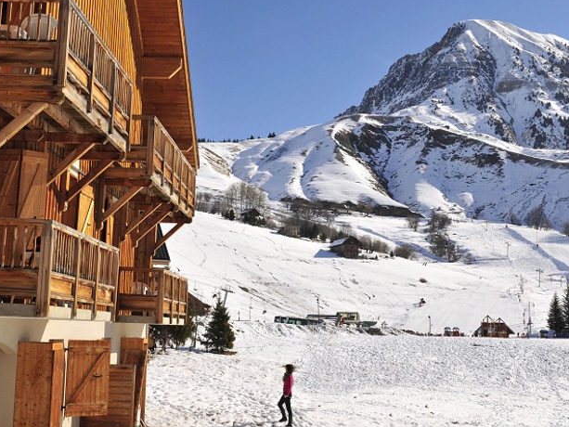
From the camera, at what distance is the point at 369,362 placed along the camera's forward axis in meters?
43.4

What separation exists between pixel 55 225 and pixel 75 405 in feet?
11.2

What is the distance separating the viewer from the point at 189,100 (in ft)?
73.7

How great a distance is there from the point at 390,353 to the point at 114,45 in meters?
34.0

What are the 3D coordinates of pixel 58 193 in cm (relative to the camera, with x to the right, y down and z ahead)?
(-424, -37, 1412)

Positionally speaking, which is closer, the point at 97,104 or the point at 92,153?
the point at 97,104

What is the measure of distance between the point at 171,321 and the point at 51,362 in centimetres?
811

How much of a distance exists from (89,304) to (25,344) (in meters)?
1.51

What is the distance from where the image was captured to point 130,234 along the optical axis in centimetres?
2034

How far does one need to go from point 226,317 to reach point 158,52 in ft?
87.4

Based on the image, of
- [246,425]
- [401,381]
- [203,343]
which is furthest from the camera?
[203,343]

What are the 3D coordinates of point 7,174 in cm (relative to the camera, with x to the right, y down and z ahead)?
(-453, -63, 1231)

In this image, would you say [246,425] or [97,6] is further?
[246,425]

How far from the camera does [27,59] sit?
360 inches

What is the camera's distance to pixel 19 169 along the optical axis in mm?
12430

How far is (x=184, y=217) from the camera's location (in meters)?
21.8

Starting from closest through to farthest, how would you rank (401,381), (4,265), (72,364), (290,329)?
(4,265) < (72,364) < (401,381) < (290,329)

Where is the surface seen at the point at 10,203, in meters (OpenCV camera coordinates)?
(-4.49, -0.16, 12.35)

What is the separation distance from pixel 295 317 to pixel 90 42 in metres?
66.7

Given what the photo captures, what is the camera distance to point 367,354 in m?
46.9

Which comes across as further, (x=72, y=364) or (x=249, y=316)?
(x=249, y=316)

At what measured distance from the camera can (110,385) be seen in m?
14.4

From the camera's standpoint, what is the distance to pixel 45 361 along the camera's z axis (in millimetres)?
10960
